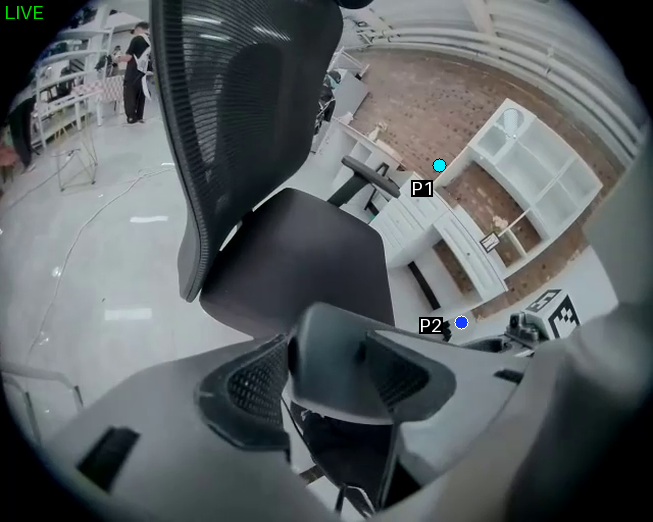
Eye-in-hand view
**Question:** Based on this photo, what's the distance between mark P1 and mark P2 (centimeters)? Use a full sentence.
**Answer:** The real-world distance between mark P1 and mark P2 is approximately 168 centimetres.

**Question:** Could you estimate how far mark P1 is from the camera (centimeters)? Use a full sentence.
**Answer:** From where the picture was taken, mark P1 is about 133 centimetres away.

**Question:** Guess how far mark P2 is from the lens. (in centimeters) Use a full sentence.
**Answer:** The distance from the camera to mark P2 comes out to 120 centimetres.

